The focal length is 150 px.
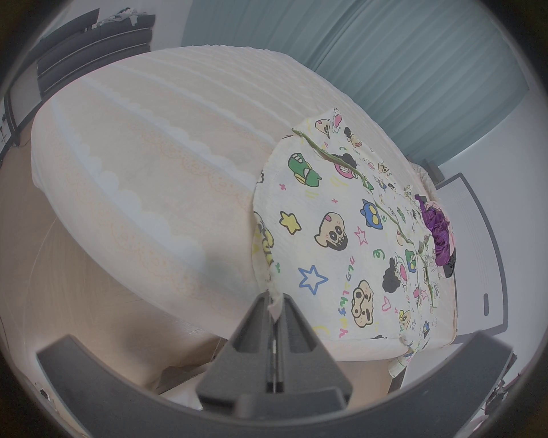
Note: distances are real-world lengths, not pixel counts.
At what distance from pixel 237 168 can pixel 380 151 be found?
62.6 centimetres

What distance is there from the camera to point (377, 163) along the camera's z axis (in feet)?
1.070

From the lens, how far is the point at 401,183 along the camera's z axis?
0.446 m

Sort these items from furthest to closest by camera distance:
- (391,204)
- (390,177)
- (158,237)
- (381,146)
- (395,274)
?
(381,146)
(390,177)
(391,204)
(395,274)
(158,237)

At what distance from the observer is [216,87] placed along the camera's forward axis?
182 millimetres

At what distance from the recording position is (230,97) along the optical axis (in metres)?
0.183

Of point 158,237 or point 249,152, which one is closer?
point 158,237

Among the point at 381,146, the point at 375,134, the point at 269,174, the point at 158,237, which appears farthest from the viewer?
the point at 375,134

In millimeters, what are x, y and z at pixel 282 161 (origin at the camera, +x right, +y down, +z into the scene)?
(11, -64, 160)

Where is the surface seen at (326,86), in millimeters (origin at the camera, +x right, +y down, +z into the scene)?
(294, -737, 621)

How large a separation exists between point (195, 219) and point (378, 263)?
0.685 feet

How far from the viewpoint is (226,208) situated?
0.111 metres

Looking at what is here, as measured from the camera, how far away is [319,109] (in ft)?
1.101

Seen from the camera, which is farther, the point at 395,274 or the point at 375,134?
the point at 375,134

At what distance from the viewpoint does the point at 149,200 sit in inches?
3.44

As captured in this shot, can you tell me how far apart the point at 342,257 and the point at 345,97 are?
1095mm

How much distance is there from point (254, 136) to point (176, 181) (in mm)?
107

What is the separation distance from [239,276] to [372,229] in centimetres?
18.0

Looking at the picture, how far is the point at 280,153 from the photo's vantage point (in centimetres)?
16.4

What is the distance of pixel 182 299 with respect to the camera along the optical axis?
0.086 m

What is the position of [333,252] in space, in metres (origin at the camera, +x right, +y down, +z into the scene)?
(0.058, 0.033, 0.135)

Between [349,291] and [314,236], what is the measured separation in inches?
2.67

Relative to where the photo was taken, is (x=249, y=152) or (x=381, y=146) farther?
(x=381, y=146)
